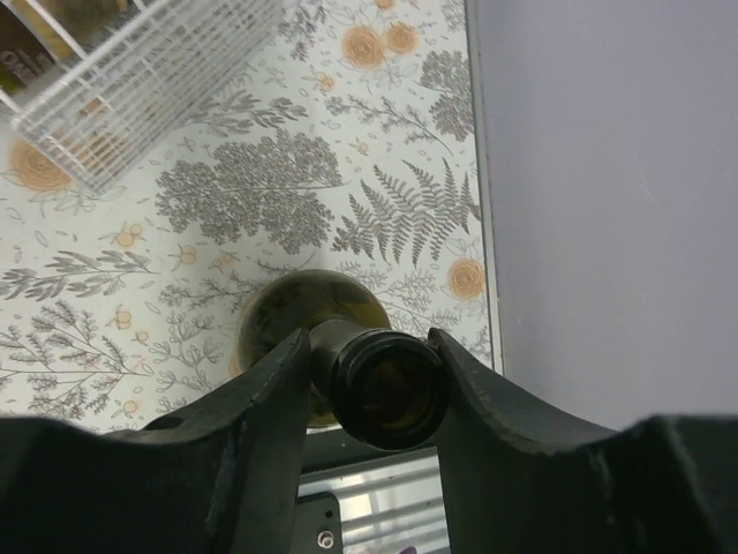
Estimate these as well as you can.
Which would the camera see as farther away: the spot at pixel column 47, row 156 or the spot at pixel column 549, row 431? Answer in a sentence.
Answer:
Seen from the camera, of the spot at pixel column 47, row 156 and the spot at pixel column 549, row 431 the further one is the spot at pixel column 47, row 156.
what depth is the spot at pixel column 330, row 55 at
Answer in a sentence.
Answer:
Along the camera's viewing axis, the spot at pixel column 330, row 55 is 16.0 in out.
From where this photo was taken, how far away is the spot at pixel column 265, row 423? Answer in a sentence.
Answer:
In camera coordinates, the spot at pixel column 265, row 423 has a depth of 3.4 in.
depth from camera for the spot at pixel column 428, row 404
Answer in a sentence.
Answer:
The depth of the spot at pixel column 428, row 404 is 4.6 in.
